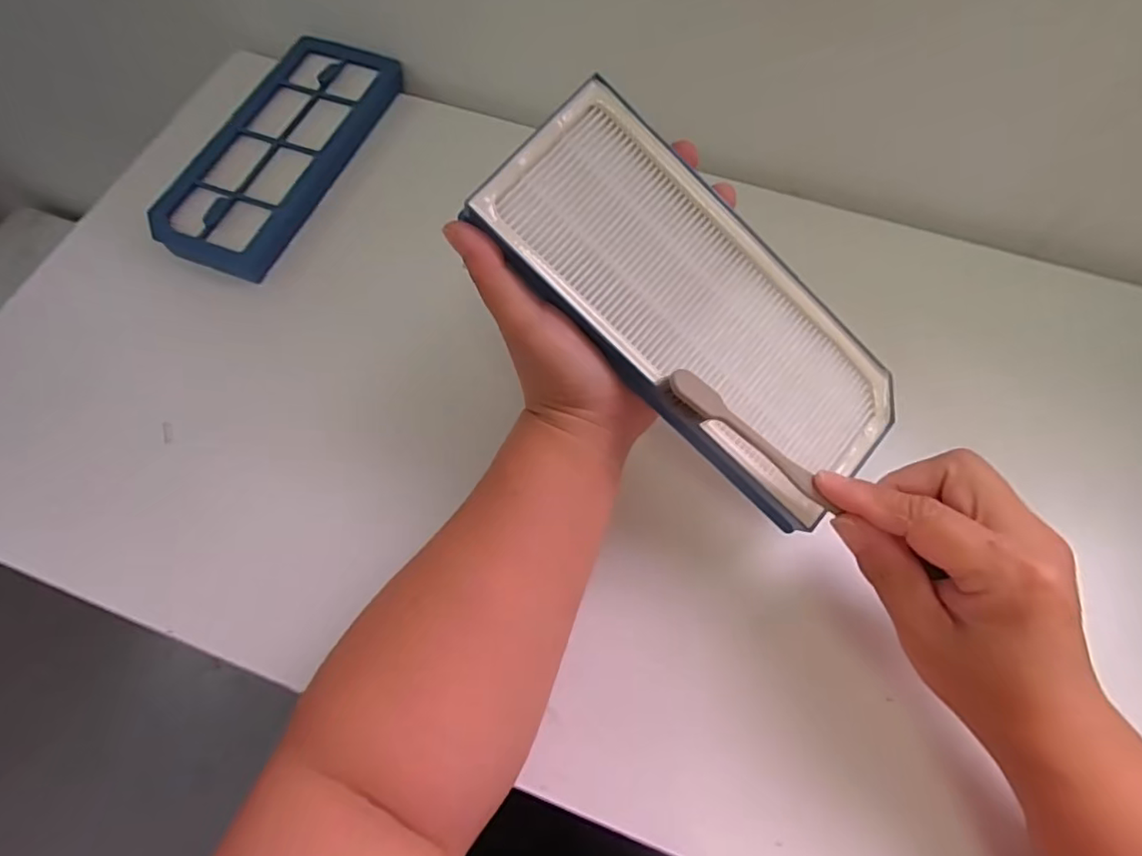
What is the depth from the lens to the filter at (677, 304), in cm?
25.8
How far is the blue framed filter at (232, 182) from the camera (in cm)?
41.4
